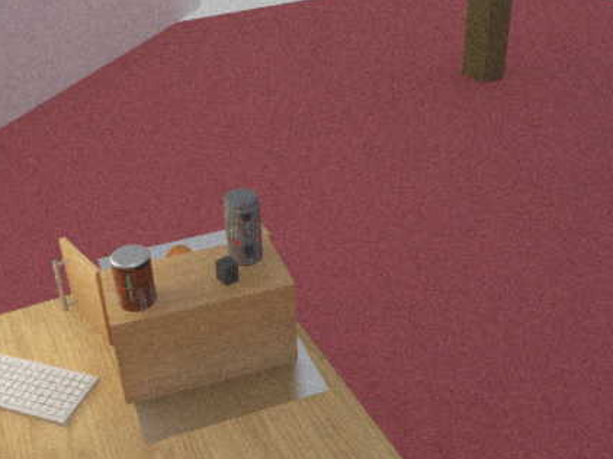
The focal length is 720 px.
Operator: Please report the distance between the lens and the can @ (134, 278).
(A) 1.31 m
(B) 0.81 m
Robot: A
Operator: how far is it the can @ (134, 278) to the keyboard @ (22, 387)
(A) 0.60 m
(B) 0.38 m
Robot: B
Operator: From the jar @ (243, 227), how far is the block @ (227, 270)?
(A) 0.09 m
(B) 0.04 m
(C) 0.06 m
Robot: A
Operator: What's the distance to the block @ (227, 270) from the camera position?
(A) 0.75 m
(B) 1.40 m
Robot: B
Operator: What's the z-distance of the jar @ (243, 227) from the camera?
(A) 1.42 m
(B) 0.65 m
Robot: A
